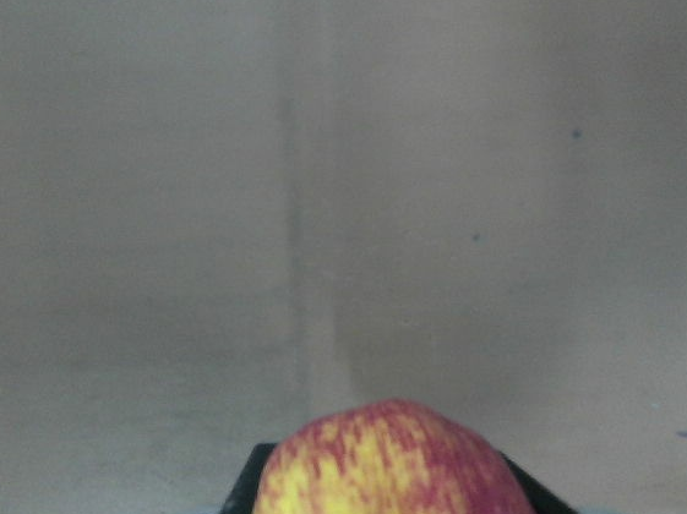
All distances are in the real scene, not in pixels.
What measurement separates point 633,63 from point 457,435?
0.141 m

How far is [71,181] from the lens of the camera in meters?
0.186

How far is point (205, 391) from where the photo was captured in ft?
0.624

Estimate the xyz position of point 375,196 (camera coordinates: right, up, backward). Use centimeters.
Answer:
(1.1, 2.0, -18.9)

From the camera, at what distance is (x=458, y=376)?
192 mm

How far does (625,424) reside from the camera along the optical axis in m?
0.194

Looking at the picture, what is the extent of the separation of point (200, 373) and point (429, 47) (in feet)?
0.435

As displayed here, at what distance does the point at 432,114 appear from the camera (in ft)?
0.615

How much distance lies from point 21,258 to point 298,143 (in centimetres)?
9.9

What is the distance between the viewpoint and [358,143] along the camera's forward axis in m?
0.188

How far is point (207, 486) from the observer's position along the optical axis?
192 mm

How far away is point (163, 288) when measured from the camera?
0.618 ft

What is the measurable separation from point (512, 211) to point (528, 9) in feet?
0.217

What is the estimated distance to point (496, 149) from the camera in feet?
0.619

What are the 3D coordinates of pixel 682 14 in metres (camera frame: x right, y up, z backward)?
(0.112, 0.080, -0.187)

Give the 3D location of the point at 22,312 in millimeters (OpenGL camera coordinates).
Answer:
(-107, -19, -188)

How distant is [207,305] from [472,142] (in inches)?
4.07

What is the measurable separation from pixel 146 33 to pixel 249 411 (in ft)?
0.425
